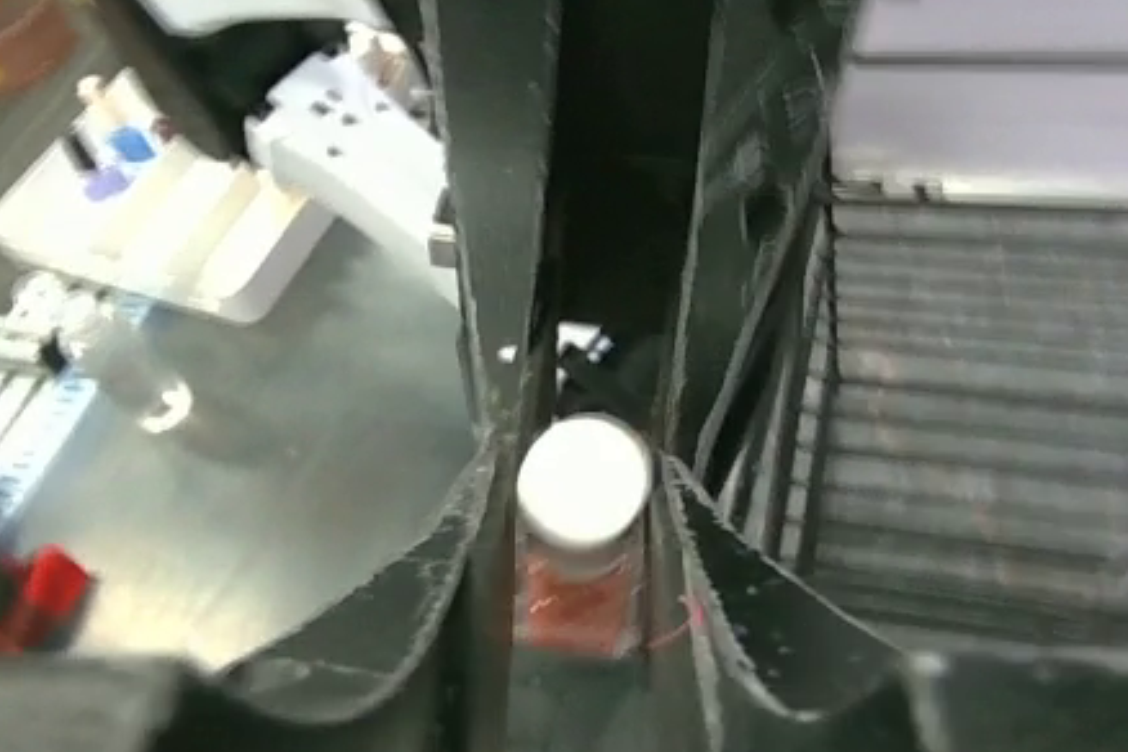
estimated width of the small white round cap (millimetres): 18
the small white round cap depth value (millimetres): 126
